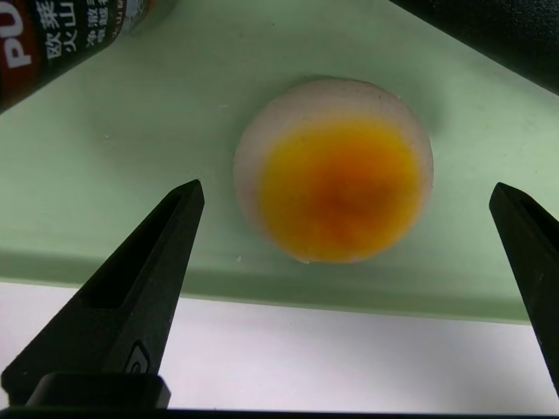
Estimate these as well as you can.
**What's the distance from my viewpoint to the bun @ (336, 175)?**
0.124 m

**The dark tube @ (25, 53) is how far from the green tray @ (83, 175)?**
0.104 m

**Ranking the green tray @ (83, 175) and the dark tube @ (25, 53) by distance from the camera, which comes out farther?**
The green tray

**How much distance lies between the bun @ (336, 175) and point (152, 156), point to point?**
0.073 m

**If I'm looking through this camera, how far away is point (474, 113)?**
0.138 m

